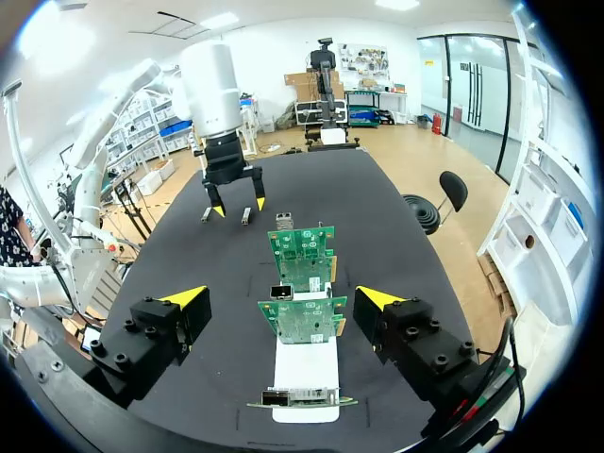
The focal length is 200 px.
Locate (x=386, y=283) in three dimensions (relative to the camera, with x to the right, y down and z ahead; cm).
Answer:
(15.5, 10.1, 28.0)

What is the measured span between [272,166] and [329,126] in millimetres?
1870

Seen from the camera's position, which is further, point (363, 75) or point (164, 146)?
point (164, 146)

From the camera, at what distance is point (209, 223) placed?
1.523 feet

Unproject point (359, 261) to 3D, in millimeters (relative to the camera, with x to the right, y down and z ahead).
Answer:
(119, 72, 323)

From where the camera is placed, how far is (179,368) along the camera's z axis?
0.20 meters

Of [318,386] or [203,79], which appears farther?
[203,79]

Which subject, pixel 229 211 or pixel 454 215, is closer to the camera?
pixel 229 211

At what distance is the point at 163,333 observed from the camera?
5.3 cm

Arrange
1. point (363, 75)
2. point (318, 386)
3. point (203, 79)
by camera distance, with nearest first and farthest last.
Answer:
point (318, 386)
point (203, 79)
point (363, 75)

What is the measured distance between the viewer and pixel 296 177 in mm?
570

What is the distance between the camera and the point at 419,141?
2592 mm

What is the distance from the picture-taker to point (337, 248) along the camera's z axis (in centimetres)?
35.3

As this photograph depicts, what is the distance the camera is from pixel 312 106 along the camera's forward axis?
8.692 feet

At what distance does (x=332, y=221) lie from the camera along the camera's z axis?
41.1 cm

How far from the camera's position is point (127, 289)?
1.057ft

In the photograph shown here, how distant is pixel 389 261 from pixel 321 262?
166mm

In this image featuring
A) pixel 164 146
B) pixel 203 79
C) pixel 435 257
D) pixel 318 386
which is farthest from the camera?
pixel 164 146

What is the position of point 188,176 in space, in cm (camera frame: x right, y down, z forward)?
(-153.3, -65.7, 270.1)

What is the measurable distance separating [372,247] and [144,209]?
110.31 inches

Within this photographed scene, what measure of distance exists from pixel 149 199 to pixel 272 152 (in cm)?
194.3

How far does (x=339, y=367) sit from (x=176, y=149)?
5038 mm

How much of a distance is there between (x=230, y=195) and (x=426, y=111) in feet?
15.80
